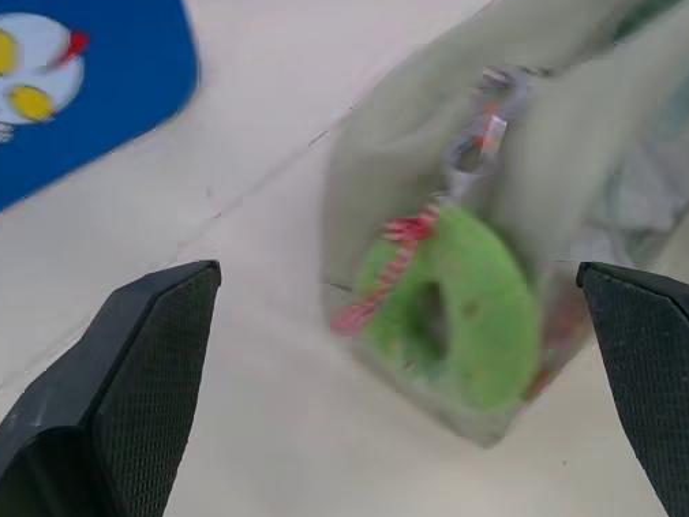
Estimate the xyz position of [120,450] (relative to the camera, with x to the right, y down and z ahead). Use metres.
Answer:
(-0.026, 0.023, 0.064)

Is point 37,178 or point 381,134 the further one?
point 37,178

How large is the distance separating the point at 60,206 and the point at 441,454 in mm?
285

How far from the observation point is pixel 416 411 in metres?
0.244

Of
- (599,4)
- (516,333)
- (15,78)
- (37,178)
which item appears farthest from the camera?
(37,178)

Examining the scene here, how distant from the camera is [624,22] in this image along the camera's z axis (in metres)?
0.203

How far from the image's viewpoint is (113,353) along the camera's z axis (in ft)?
0.219

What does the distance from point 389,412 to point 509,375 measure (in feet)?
0.390

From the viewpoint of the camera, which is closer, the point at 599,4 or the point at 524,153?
the point at 524,153

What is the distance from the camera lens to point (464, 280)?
0.455ft

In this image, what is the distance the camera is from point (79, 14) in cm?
31.0

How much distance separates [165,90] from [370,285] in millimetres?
287

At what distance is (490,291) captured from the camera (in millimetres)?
134

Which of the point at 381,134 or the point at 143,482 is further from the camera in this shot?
the point at 381,134

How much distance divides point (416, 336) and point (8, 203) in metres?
0.319

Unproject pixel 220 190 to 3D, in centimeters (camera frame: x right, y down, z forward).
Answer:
(-8.0, -4.4, 34.9)

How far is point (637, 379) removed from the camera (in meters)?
0.083

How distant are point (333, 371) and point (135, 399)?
0.648 feet

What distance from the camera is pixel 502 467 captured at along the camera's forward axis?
221mm

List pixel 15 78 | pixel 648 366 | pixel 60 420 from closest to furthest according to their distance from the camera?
pixel 60 420
pixel 648 366
pixel 15 78

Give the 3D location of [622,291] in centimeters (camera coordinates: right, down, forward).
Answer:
(4.6, 0.5, 8.8)

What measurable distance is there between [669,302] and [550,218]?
2.42 inches

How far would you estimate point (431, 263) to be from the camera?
0.145m
